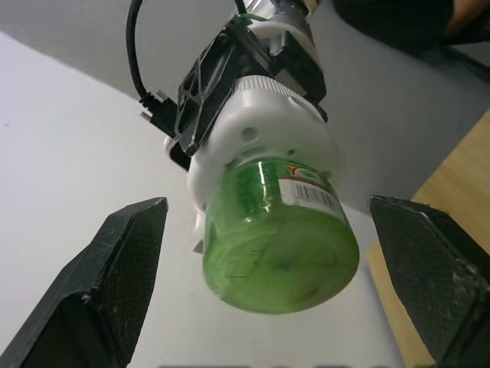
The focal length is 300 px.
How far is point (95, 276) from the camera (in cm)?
6.1
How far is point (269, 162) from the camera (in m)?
0.099
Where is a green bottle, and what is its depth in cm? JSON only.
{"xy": [281, 249], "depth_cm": 8.6}
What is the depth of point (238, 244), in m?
0.085
